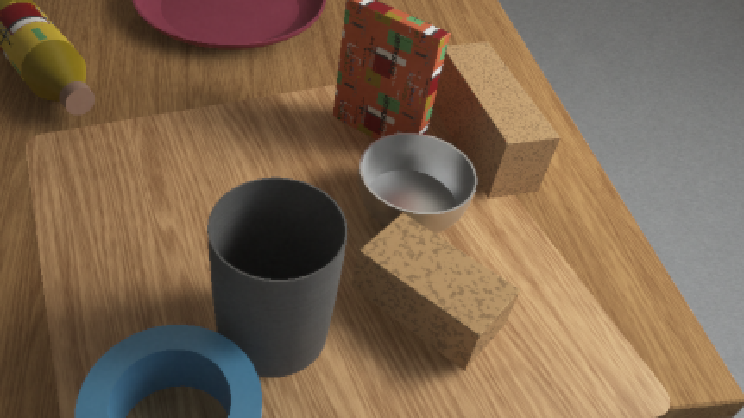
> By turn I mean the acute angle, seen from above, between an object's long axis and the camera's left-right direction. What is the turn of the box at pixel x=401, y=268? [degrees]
39
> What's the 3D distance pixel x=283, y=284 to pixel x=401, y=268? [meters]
0.133
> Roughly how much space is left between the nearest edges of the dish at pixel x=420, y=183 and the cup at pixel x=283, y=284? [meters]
0.087
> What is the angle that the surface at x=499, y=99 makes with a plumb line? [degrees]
90
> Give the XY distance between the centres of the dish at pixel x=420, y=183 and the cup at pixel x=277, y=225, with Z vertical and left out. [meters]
0.183
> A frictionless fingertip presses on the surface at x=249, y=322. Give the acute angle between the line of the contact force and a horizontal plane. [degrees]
1
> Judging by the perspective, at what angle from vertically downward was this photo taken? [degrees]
44
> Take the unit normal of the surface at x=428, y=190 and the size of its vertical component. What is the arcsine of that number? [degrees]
90
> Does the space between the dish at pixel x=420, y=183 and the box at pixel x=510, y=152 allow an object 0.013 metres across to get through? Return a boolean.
true
